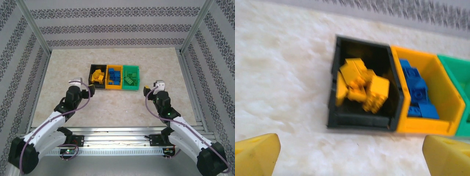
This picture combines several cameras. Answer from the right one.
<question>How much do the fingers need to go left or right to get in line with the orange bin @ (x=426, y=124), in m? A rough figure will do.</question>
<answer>My estimate is 0.14 metres right.</answer>
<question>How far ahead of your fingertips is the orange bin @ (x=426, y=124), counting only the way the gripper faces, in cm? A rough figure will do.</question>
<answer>Still 14 centimetres.</answer>
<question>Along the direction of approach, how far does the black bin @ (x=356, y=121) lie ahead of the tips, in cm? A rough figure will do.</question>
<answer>12 centimetres or so.</answer>
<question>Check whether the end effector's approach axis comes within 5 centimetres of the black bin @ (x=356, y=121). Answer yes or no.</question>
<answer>No.</answer>
